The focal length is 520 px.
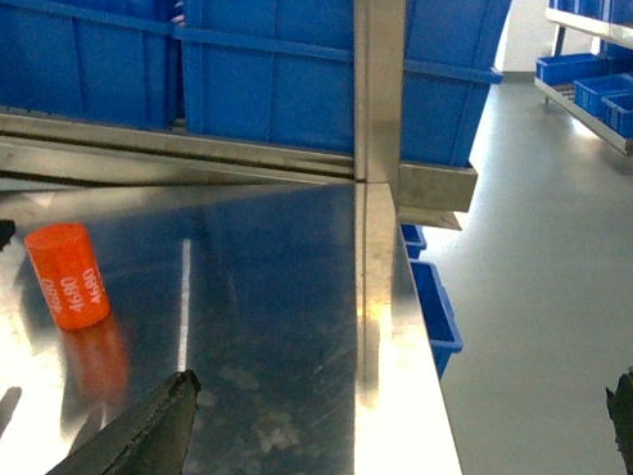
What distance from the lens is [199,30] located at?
74.8 cm

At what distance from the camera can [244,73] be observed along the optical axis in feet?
2.567

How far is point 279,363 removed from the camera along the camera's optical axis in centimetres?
41.5

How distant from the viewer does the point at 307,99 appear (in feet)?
2.606

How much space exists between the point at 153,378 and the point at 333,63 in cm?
53.3

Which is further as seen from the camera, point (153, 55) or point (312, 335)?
point (153, 55)

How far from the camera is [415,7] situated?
2.378 feet

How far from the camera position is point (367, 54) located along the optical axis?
67.6 cm

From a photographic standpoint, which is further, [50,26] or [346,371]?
[50,26]

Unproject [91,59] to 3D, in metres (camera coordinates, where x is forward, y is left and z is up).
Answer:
(0.834, 0.343, 0.272)

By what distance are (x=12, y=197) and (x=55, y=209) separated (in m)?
0.095

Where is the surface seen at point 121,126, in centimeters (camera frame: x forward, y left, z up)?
(79.6, 28.8, 16.3)

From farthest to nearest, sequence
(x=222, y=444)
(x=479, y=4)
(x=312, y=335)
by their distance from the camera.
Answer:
(x=479, y=4) → (x=312, y=335) → (x=222, y=444)

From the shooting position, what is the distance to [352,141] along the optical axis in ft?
2.672

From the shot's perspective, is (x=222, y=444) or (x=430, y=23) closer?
(x=222, y=444)

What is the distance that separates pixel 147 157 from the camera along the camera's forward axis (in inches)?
30.69

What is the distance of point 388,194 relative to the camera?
72.3cm

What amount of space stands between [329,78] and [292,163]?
0.136m

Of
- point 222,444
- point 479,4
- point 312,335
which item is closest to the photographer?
point 222,444

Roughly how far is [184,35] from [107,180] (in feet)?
0.774

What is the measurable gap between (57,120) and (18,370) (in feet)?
1.578

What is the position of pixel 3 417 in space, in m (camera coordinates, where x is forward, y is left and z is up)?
(0.376, 0.224, -0.130)

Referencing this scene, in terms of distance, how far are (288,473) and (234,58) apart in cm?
61.7
